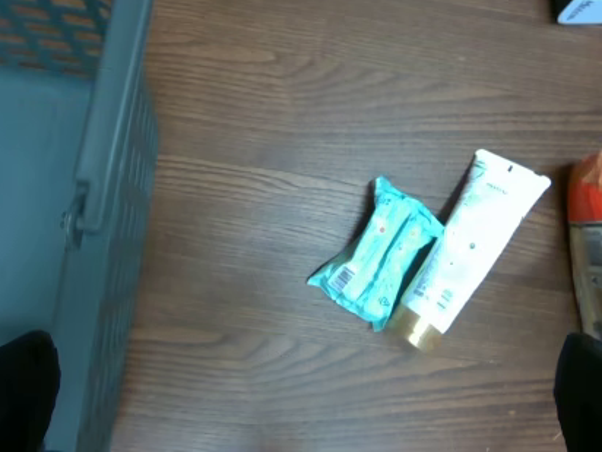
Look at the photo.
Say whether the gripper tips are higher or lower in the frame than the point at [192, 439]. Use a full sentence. In the frame, the gripper tips appear higher than the point at [192, 439].
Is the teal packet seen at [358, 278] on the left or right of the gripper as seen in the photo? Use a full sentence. Relative to the gripper, the teal packet seen at [358, 278] is on the right.
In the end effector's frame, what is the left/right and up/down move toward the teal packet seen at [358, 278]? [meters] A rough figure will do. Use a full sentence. In the end effector's frame, pointing the fingers straight at the teal packet seen at [358, 278] calls for a shift of 0.05 m to the right and 0.20 m down.
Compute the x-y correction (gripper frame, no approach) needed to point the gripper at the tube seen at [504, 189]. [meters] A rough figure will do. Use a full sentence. To center the tube seen at [504, 189] on the tool axis, the gripper moves 0.20 m to the right and 0.13 m down.
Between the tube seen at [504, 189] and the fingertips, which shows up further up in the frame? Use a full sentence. In the frame, the tube seen at [504, 189] appears further up.
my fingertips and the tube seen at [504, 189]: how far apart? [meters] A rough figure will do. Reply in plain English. Straight-line range from the fingertips to the tube seen at [504, 189]: 0.42 m.
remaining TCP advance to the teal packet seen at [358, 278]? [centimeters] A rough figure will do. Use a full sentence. Measured along the approach axis, the fingertips are short of the teal packet seen at [358, 278] by 29 cm.
